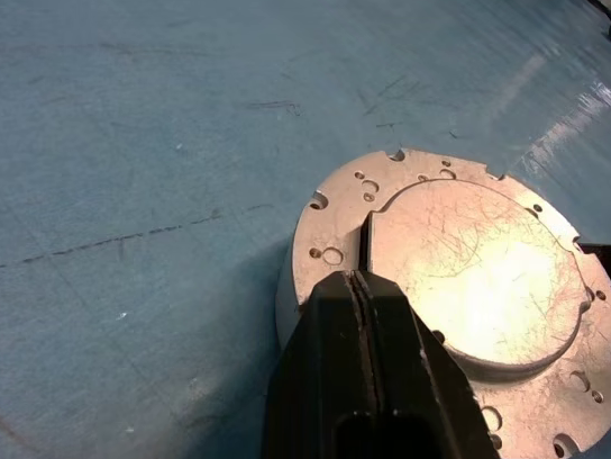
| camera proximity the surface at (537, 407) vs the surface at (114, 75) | The surface at (537, 407). |
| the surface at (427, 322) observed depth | 4.2 in. |
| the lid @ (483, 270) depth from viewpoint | 4.6 in. |
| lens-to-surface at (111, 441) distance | 4.0 in. |
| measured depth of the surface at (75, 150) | 5.9 in. |
